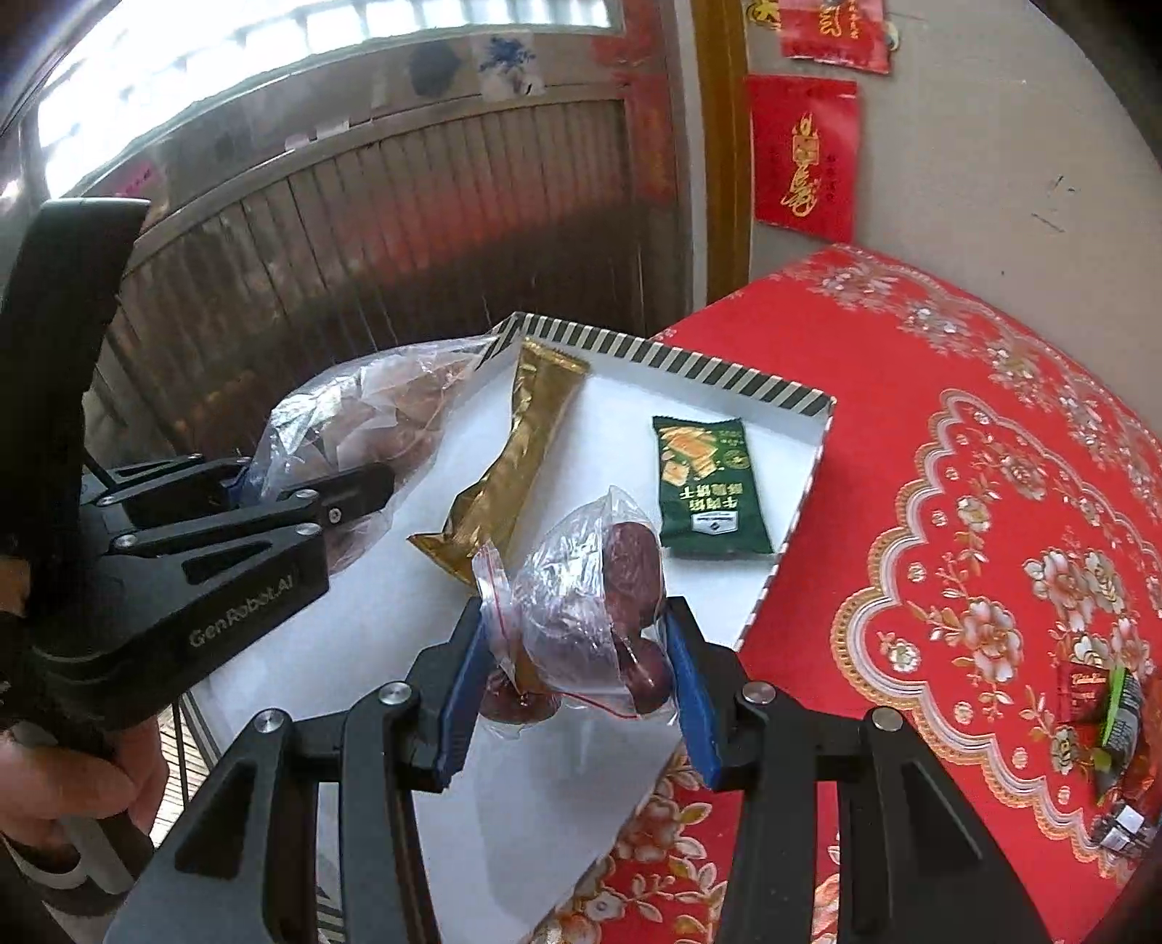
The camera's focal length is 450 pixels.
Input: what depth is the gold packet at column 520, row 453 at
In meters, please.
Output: Looks like 0.21m.
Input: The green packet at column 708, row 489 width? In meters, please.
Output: That'd be about 0.05m.
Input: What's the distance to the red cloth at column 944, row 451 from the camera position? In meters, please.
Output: It's roughly 0.22m from the lens.
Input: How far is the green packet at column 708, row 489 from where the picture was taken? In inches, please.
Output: 8in or so.
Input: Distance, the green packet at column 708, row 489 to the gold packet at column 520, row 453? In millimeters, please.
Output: Just about 91mm.
